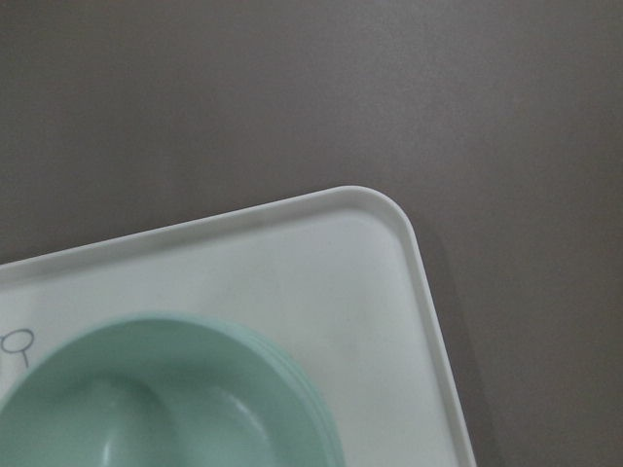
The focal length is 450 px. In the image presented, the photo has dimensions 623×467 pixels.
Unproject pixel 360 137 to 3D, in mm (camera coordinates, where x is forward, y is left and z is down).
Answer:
(262, -28, -55)

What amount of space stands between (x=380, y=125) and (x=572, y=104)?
11.0 centimetres

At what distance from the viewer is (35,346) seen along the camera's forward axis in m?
0.249

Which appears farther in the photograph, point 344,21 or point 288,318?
point 344,21

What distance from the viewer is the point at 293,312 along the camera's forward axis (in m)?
0.243

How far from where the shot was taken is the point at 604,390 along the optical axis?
227 mm

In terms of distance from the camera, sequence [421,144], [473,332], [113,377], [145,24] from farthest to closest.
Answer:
[145,24] > [421,144] > [473,332] > [113,377]

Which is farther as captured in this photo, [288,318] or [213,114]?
[213,114]

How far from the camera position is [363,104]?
266 mm

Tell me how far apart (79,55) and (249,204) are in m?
0.150

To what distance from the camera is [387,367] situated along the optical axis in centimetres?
23.4

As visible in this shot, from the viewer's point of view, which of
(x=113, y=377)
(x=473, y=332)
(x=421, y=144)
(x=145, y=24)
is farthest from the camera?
(x=145, y=24)

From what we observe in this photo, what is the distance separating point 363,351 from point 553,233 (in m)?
0.121

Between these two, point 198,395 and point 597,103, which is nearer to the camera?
point 198,395

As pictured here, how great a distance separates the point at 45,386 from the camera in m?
0.185

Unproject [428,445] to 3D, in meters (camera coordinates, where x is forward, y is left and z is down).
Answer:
(0.226, -0.058, 0.107)

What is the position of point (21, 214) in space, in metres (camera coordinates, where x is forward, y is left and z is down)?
(0.267, 0.173, -0.010)

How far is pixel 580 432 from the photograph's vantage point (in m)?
0.224

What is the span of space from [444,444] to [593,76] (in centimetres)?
22.1

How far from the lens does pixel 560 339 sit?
23.3 cm

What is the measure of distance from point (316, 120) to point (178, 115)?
8.4 centimetres

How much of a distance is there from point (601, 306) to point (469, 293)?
68mm

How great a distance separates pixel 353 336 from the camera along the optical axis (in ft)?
0.782
